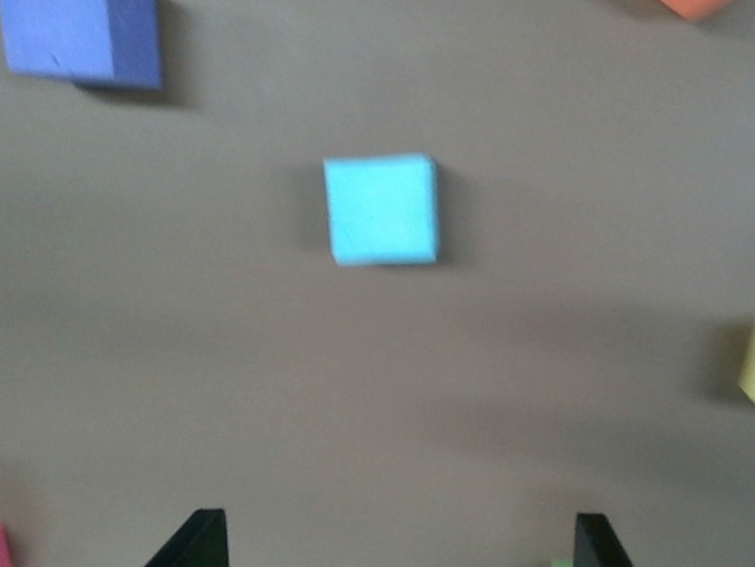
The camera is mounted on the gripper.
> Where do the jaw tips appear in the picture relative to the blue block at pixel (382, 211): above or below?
The jaw tips appear below the blue block at pixel (382, 211) in the picture.
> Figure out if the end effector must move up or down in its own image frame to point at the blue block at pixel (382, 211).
Shift up, then it points at the blue block at pixel (382, 211).
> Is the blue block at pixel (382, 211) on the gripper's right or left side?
Looks like left.
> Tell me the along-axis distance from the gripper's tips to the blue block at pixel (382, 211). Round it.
I'd say 0.21 m.
